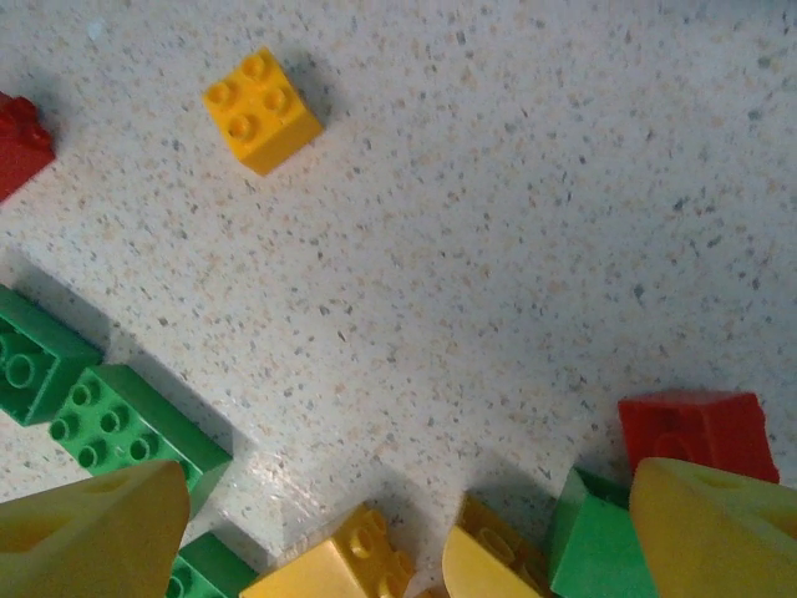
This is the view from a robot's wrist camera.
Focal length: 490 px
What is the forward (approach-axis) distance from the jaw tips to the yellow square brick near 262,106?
118 millimeters.
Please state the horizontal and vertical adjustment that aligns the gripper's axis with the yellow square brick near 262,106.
Left 51 millimeters; up 59 millimeters.
